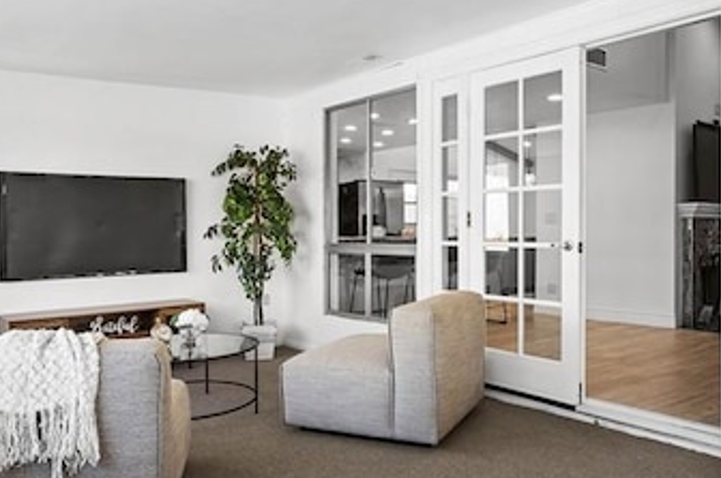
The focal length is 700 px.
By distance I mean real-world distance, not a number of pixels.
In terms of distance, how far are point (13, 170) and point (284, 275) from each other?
2373mm

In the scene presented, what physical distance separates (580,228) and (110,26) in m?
2.99

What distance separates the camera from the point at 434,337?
337cm

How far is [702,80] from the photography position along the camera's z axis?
7.25 m

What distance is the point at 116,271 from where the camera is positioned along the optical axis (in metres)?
5.69

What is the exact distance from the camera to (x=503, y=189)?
4286 millimetres

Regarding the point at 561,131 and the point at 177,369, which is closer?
the point at 561,131

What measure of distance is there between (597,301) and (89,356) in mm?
6422

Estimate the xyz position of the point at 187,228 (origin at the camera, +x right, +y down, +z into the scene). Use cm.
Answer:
(-148, -9, 602)

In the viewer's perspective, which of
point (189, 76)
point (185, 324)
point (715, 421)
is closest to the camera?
point (715, 421)

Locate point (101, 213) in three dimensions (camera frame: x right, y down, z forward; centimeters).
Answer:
(-206, -20, 560)

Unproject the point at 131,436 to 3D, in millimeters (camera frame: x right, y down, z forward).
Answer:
(-748, 646, 2300)

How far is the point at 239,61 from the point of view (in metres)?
5.06

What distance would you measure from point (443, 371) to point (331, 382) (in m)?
0.57

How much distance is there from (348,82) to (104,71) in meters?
1.88

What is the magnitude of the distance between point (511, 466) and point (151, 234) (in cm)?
376

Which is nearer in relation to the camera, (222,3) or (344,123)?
(222,3)

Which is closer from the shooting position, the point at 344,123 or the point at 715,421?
the point at 715,421

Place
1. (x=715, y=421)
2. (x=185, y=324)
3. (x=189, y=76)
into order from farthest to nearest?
(x=189, y=76), (x=185, y=324), (x=715, y=421)

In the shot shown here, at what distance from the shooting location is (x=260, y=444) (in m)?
3.42

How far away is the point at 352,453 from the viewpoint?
10.9 feet

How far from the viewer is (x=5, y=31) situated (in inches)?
167

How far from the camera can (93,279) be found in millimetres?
5612
